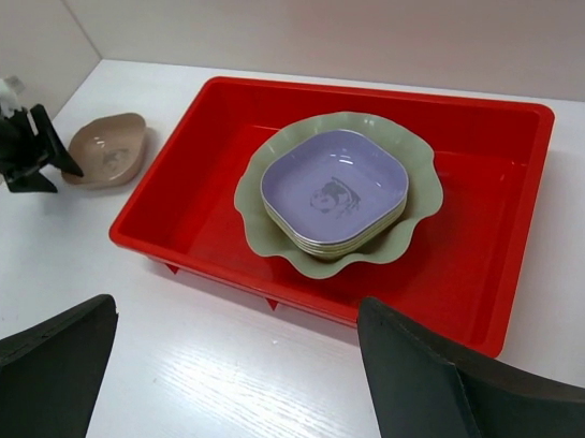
Prompt: how big is the bin @ (327, 92) lengthwise
Response: 16.9 inches

Prompt: So how far away from us is the bin @ (327, 92) in this picture?
Response: 20.9 inches

